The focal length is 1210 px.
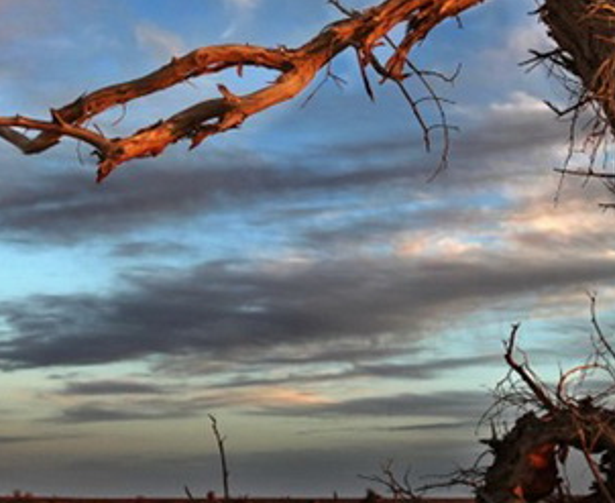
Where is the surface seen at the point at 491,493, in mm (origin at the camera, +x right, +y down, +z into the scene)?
(1510, 1973, 9997)

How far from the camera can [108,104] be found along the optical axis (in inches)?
257

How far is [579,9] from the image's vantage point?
815 cm

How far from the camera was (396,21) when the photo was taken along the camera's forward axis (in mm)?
7648

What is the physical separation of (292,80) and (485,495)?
13.5 ft

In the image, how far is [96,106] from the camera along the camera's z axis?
6.48m

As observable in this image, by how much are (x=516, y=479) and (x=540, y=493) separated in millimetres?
278

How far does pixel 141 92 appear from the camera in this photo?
662cm

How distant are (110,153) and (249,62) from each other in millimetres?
1259

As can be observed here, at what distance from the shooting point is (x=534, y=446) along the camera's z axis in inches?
389

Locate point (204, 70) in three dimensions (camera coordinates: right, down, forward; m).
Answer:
(-0.58, -1.02, 6.84)

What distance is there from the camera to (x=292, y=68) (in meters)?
7.11

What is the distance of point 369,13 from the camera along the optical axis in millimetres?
7533

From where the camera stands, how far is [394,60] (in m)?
7.76

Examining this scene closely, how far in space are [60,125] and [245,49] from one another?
132 centimetres

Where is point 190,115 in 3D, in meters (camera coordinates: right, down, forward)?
(-0.62, -0.73, 6.49)
